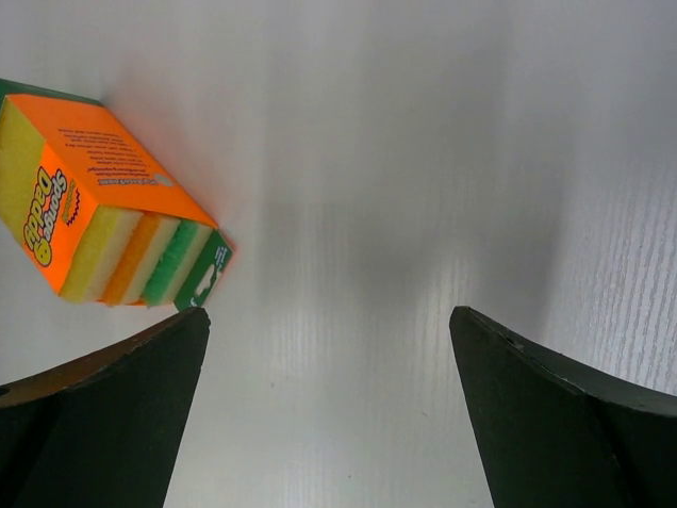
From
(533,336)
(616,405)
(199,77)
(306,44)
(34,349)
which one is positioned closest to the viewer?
(616,405)

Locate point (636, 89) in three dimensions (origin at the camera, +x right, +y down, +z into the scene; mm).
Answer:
(117, -64, 163)

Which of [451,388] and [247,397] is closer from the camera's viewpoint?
[451,388]

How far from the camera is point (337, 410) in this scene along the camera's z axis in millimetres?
239

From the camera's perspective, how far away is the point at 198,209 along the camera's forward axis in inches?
10.27

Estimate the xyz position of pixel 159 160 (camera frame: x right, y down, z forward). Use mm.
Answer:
(-120, -63, 278)

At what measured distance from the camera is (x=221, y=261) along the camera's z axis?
26.2 cm

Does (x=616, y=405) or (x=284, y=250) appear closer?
(x=616, y=405)

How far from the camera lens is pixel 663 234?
6.46 inches

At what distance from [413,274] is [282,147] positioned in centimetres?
10.2

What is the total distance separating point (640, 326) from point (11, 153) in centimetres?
33.4

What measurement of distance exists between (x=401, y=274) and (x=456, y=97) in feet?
0.288

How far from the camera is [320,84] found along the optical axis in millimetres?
221

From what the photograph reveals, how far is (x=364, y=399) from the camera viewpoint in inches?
9.08

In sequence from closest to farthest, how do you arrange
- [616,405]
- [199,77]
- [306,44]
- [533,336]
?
[616,405]
[533,336]
[306,44]
[199,77]

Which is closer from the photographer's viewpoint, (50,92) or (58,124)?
(58,124)

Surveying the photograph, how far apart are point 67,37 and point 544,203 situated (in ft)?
1.124

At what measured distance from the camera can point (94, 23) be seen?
0.954ft

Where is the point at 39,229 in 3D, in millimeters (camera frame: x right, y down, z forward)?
(-171, -14, 235)

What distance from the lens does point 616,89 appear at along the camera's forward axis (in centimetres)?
16.5

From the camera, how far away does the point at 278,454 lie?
0.262 metres

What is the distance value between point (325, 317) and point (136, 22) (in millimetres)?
229
